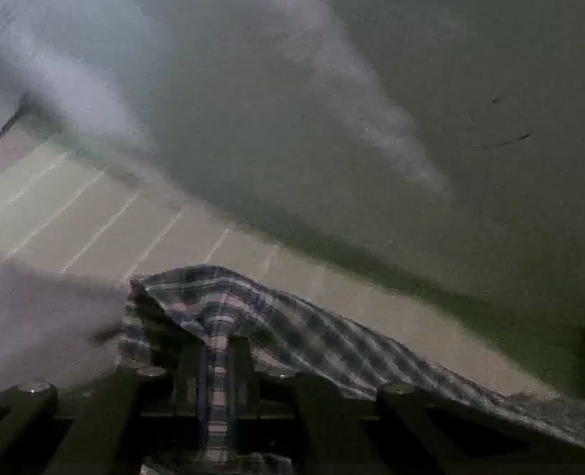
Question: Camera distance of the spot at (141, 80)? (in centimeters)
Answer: 36.6 centimeters.

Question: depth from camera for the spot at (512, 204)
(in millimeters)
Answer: 329 millimeters.

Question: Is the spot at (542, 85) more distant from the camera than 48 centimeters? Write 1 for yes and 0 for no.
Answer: 0

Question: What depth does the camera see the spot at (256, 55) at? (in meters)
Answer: 0.323 meters.

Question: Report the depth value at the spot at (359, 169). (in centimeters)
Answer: 35.6 centimeters.

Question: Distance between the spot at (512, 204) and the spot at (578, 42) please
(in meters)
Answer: 0.121 meters.

